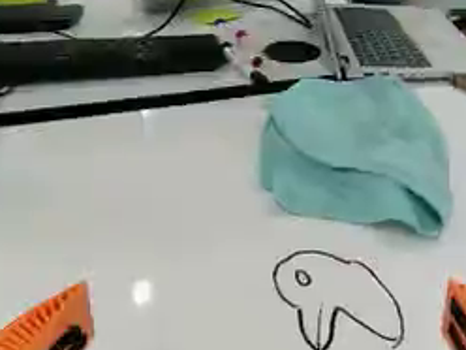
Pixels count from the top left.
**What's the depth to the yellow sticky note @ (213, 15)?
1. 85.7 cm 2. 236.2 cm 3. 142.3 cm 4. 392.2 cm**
1

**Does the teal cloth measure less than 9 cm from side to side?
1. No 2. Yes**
1

